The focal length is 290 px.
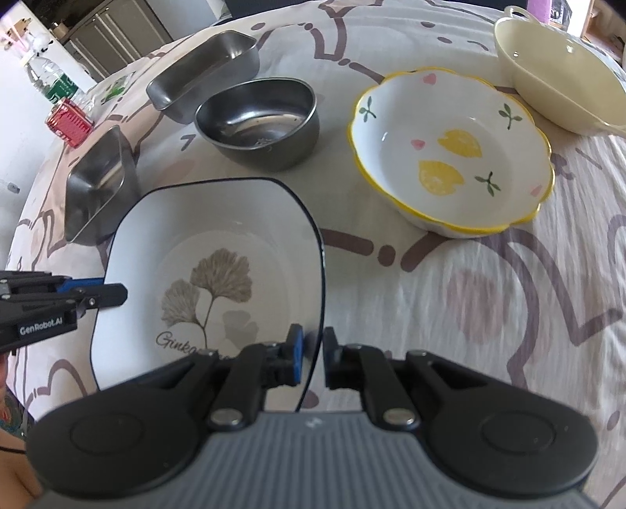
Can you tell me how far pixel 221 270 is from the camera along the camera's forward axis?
0.654ft

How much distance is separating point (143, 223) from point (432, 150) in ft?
0.799

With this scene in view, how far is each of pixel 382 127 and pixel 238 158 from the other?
12.2 centimetres

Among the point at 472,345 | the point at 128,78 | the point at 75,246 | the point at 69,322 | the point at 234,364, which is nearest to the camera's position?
the point at 234,364

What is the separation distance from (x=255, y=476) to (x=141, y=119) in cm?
46.8

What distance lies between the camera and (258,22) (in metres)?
0.367

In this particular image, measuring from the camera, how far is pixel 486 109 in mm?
198

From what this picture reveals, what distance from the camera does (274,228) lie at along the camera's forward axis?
0.182 metres

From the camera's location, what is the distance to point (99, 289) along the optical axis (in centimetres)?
17.1

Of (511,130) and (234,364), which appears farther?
(511,130)

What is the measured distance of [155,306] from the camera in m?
0.203

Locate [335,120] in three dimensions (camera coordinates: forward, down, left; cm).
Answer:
(25.5, -14.2, -2.4)

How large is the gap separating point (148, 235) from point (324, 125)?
0.185 metres

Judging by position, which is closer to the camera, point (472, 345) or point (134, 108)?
point (472, 345)

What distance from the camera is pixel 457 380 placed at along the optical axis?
7.4 cm

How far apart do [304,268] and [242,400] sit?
0.353ft

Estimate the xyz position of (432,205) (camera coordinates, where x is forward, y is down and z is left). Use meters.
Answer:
(0.208, -0.048, -0.094)

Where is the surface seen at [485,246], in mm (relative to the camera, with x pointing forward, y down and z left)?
(190, -16, -130)

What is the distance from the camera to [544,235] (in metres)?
0.178

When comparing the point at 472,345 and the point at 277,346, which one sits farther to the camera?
the point at 472,345

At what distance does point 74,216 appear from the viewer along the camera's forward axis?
10.26 inches

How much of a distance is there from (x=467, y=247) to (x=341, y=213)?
0.099 meters

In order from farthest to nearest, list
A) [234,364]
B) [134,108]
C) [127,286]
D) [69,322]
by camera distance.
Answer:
[134,108], [127,286], [69,322], [234,364]
